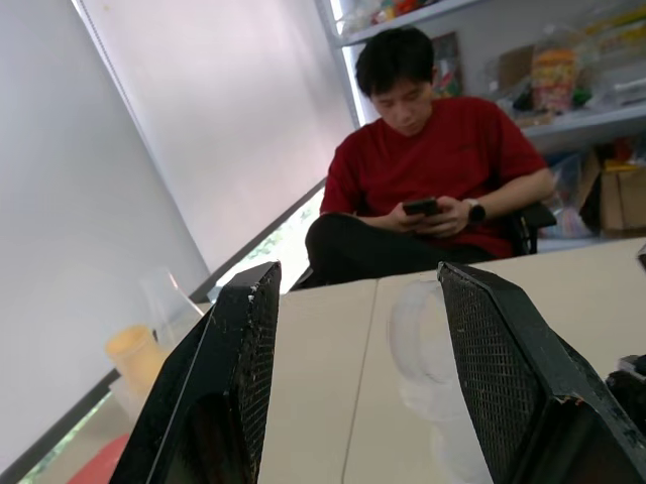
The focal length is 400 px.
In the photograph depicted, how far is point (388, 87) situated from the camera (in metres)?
0.985

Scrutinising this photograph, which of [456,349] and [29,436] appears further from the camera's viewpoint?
[29,436]

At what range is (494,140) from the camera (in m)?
1.028

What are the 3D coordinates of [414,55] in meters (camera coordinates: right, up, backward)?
(0.220, 0.451, -0.951)

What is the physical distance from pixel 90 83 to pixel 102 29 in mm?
133

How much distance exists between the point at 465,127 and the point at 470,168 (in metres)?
0.111

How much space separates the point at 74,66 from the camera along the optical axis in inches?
31.48

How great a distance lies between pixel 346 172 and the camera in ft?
3.774

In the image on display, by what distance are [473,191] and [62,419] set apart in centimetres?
101.2

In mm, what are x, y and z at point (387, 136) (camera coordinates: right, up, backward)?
(179, 298, -1113)

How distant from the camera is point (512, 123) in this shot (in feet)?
3.413

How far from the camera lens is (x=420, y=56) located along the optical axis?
95.6 cm

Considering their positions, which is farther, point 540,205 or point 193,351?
point 540,205

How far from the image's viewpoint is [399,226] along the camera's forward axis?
38.27 inches

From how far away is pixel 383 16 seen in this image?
5.138 ft

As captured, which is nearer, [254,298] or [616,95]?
[254,298]

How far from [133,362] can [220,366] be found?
1.505 feet
